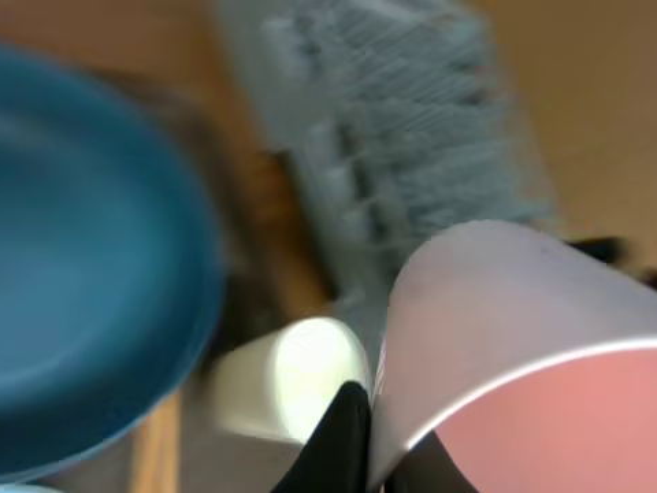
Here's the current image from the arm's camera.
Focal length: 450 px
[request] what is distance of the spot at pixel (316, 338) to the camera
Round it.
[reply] 0.30 m
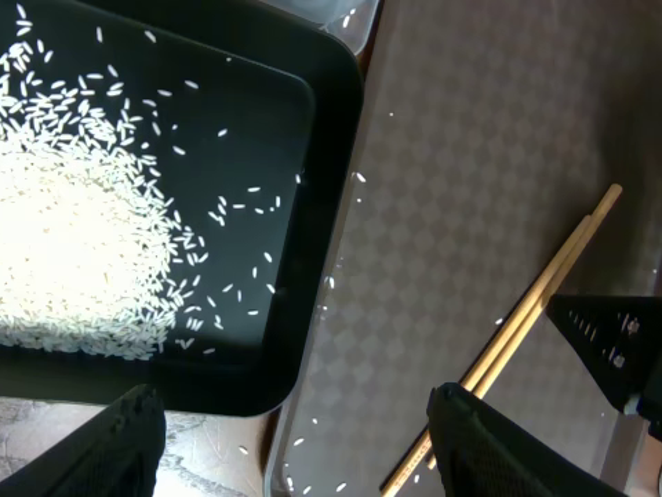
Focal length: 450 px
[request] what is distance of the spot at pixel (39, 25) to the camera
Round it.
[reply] 0.19 m
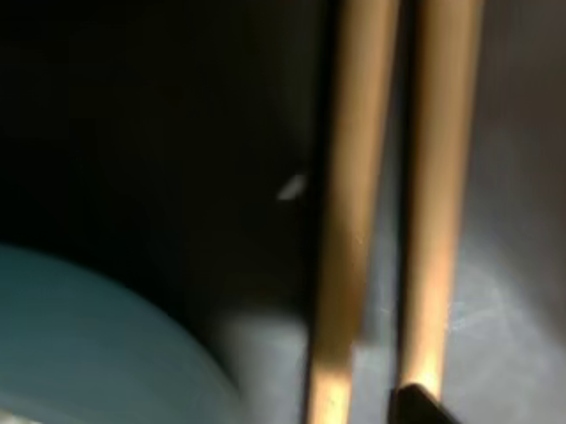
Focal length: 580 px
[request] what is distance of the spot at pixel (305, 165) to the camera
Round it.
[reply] 0.09 m
